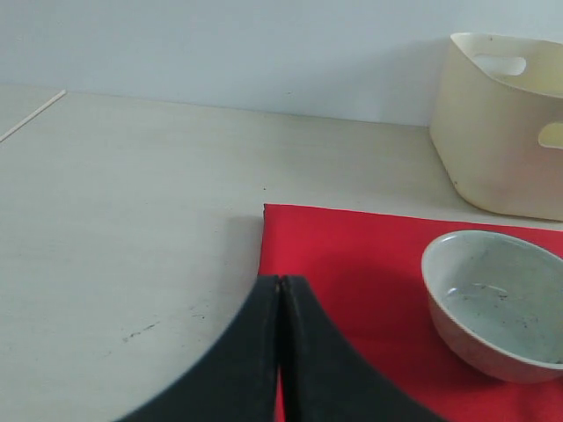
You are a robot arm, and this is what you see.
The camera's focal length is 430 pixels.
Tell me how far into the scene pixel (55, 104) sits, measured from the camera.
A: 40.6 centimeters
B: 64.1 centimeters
B

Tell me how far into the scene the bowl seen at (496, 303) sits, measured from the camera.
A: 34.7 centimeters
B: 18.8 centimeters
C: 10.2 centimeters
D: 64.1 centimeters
A

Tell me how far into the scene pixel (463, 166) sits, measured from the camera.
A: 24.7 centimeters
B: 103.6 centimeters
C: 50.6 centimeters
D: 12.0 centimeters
C

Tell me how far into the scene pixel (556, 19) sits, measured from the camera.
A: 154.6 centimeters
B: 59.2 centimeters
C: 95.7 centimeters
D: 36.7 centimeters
B

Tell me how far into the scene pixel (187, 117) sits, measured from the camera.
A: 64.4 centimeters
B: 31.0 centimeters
A

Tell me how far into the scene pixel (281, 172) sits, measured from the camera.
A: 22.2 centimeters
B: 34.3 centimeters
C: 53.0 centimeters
C

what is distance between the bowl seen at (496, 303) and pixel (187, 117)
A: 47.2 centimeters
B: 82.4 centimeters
A

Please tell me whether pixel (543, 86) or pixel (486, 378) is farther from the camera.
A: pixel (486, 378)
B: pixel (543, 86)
B

